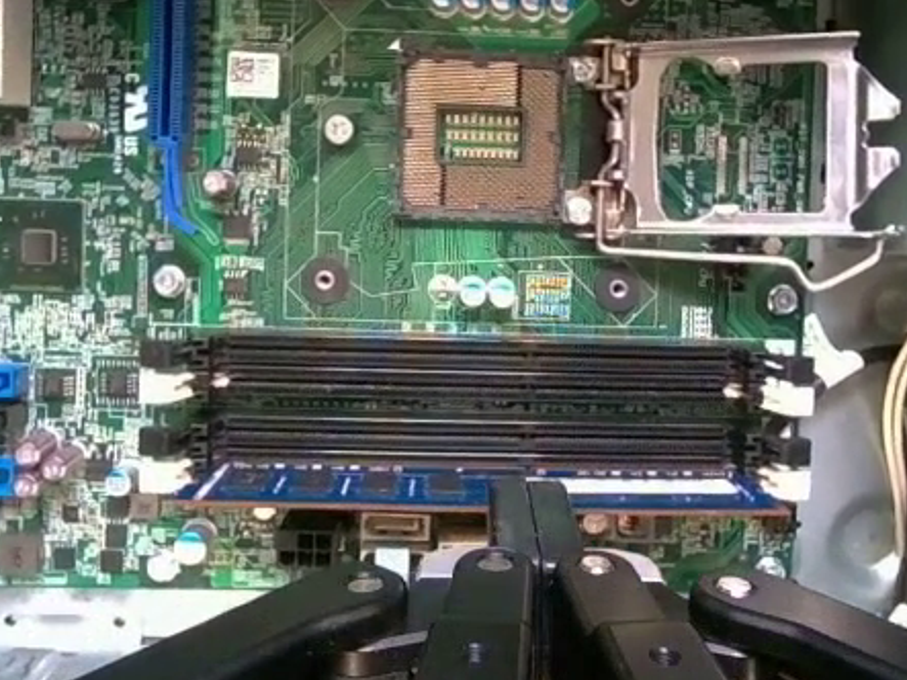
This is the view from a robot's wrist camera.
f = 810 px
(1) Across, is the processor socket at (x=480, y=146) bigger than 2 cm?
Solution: yes
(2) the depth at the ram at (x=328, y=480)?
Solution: approx. 19.0 cm
